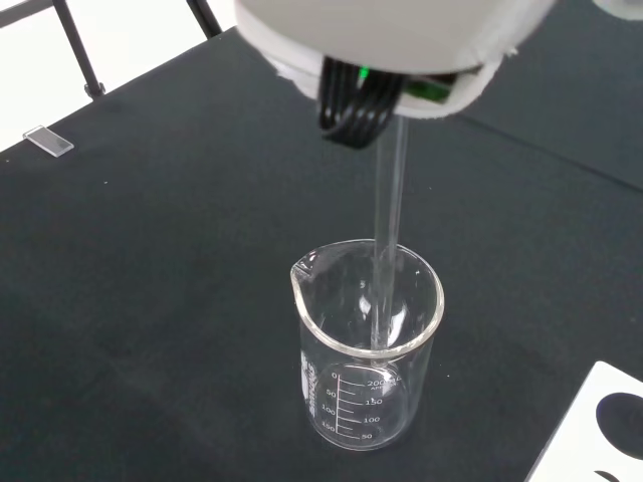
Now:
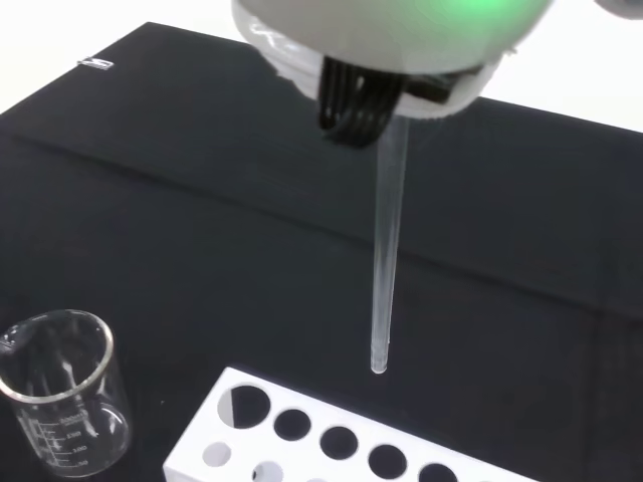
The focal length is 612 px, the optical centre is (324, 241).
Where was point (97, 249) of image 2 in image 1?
[365, 178]
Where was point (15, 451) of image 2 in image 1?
[277, 398]
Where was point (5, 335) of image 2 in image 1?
[302, 261]
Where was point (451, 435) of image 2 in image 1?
out of view
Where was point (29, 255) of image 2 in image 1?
[291, 173]
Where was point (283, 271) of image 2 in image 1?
[598, 241]
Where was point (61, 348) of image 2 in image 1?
[358, 288]
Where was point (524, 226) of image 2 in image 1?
out of view
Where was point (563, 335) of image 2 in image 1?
out of view
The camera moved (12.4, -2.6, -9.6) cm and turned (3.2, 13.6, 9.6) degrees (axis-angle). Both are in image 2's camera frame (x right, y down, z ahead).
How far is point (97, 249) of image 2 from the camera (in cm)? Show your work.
Same point in image 1: (365, 178)
Lens distortion: small
With the camera's turn undone = (365, 178) rotated by (-3.2, -13.6, -9.6) degrees = (211, 218)
Parallax in x = 211 - 97 = 114 px
Pixels from centre = 211 - 324 = -113 px
Depth = (focal length × move right - pixels from centre × move ahead) / parallax = (612 × 12.4 - (-113) × (-9.6)) / 114 = (7588.8 - 1084.8) / 114 = 6504 / 114 = 57.1 cm
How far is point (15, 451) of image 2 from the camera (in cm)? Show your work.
Same point in image 1: (277, 398)
Lens distortion: small
With the camera's turn undone = (277, 398) rotated by (-3.2, -13.6, -9.6) degrees = (156, 461)
Parallax in x = 156 - 15 = 141 px
Pixels from centre = 156 - 324 = -168 px
Depth = (focal length × move right - pixels from centre × move ahead) / parallax = (612 × 12.4 - (-168) × (-9.6)) / 141 = (7588.8 - 1612.8) / 141 = 5976 / 141 = 42.4 cm
